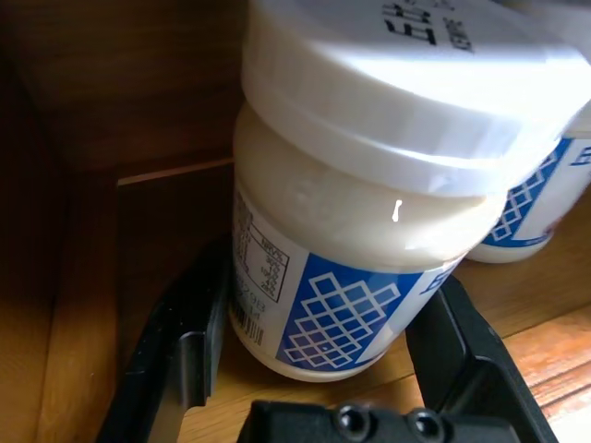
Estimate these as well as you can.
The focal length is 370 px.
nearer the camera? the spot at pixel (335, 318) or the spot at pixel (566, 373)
The closer one is the spot at pixel (335, 318).
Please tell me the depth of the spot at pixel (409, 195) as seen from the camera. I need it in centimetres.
Maybe 5.6cm.
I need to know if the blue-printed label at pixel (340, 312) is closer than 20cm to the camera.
Yes
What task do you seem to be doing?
Grasping a white-lidded jar
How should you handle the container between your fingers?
Grip its sides firmly but gently, keeping it upright
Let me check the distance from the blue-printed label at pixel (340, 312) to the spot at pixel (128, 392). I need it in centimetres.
Close to 4.1cm.
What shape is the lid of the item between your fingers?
Round, like a short cylinder
